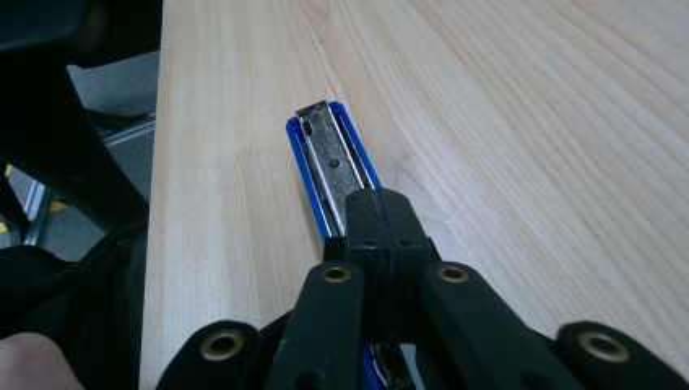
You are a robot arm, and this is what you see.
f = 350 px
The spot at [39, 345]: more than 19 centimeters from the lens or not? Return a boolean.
False
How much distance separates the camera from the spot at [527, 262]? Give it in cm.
~13.0 centimeters
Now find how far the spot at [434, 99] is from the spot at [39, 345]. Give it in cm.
~17.7 centimeters
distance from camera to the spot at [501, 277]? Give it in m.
~0.130 meters
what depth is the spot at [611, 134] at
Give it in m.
~0.151 meters
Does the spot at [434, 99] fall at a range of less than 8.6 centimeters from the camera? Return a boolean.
False
